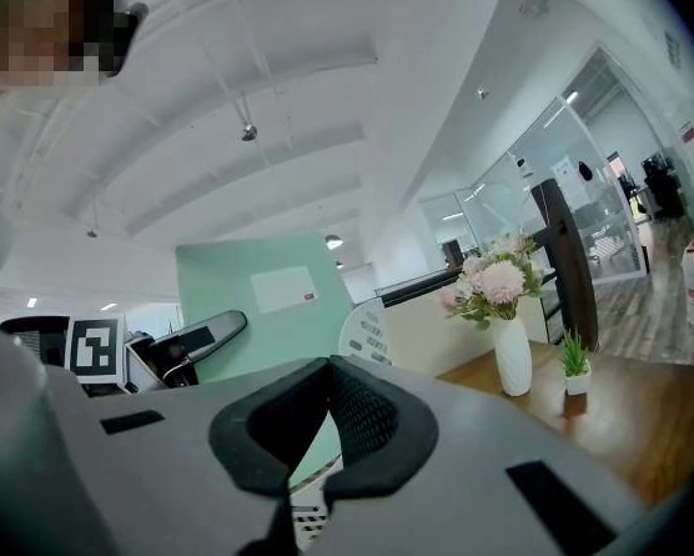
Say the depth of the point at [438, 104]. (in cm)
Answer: 116.0
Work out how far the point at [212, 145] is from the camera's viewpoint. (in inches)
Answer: 79.5
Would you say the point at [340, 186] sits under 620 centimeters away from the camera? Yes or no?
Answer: Yes
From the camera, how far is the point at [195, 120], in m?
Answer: 1.395
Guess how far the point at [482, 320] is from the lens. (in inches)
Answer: 13.2
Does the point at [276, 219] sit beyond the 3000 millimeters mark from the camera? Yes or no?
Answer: Yes
